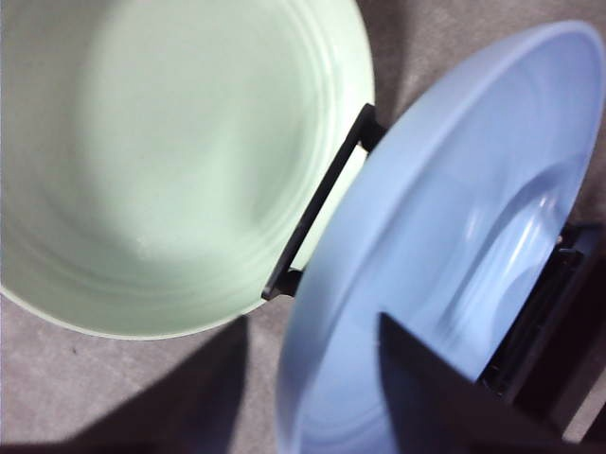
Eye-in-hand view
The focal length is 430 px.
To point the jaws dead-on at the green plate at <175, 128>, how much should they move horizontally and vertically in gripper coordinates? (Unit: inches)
2.5in to the left, 1.7in up
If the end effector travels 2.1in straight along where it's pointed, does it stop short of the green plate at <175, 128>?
yep
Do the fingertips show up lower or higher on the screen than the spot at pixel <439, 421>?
higher
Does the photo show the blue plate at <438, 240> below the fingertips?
nope
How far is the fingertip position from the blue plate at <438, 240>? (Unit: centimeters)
7.2cm
